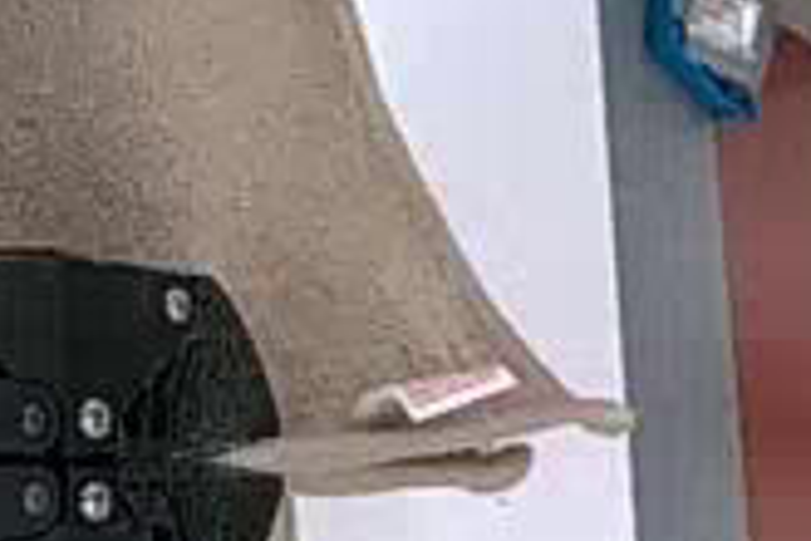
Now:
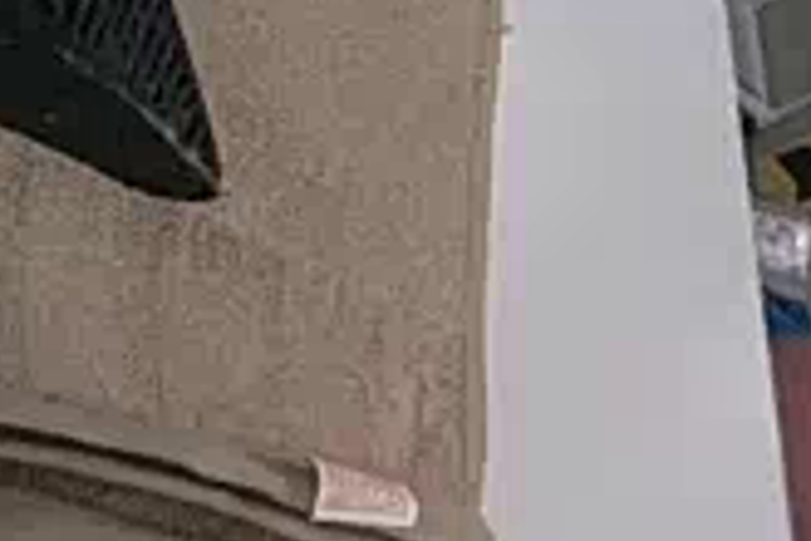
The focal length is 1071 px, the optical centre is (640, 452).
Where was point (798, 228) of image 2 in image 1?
[744, 5]
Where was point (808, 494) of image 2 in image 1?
[744, 286]
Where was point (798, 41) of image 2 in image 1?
out of view
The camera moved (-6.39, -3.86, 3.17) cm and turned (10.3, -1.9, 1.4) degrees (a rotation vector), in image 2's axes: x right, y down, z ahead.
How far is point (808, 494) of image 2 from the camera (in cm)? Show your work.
Match in image 1: (744, 286)
Lens distortion: small
Corrected for the turn = (744, 286) rotated by (-10.3, 1.9, -1.4) degrees = (777, 477)
Disparity in x = 777 - 808 = -31 px
Pixels from centre = 777 - 640 = 137 px
Depth = (focal length × move right - pixels from centre × move ahead) / disparity = (1071 × (-6.39) - 137 × 3.17) / (-31) = (-6843.69 - 434.29) / (-31) = -7277.98 / (-31) = 234.8 cm
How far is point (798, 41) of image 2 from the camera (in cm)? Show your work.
Match in image 1: out of view, so can't triangulate
Depth by eye ≈ 223.0 cm
